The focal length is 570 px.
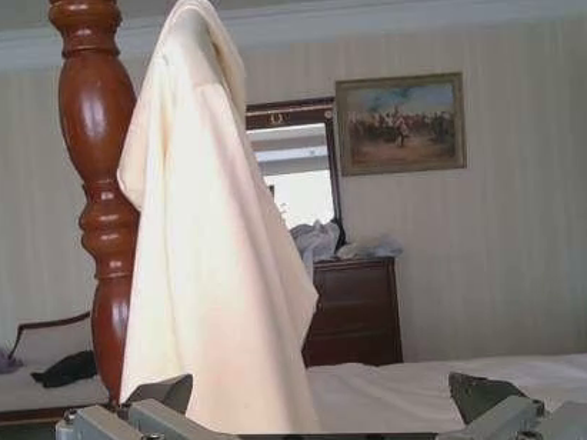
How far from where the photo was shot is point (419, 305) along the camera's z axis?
3663 millimetres

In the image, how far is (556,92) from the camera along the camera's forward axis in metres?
3.713

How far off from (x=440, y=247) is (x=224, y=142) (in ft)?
11.415

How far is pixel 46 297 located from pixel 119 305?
342.0cm

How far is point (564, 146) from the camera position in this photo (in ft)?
12.145

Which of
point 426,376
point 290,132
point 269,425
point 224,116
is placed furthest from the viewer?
point 290,132

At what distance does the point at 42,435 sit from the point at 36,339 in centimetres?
59.5

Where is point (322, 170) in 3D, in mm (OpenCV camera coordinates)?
(184, -312, 3643)

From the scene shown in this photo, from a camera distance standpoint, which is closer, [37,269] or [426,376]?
[426,376]

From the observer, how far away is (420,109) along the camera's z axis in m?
3.691

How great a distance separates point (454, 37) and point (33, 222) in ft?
9.828

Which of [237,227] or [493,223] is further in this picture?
[493,223]

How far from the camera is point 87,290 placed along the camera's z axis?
3.644 m

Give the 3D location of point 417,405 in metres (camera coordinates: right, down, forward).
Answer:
(0.298, 0.444, 1.321)

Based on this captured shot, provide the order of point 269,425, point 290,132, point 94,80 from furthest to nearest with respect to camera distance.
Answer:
point 290,132 → point 94,80 → point 269,425

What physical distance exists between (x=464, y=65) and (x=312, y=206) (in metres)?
1.357

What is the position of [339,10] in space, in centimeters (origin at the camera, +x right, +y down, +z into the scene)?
(29.6, -134.9, 372.3)

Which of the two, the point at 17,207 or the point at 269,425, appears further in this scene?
the point at 17,207

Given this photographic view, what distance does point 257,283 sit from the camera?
33.1 centimetres

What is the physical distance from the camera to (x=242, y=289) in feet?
1.076

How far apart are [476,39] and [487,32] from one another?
0.290 feet

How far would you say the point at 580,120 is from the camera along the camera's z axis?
370.7 cm

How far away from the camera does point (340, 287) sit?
3.168 meters
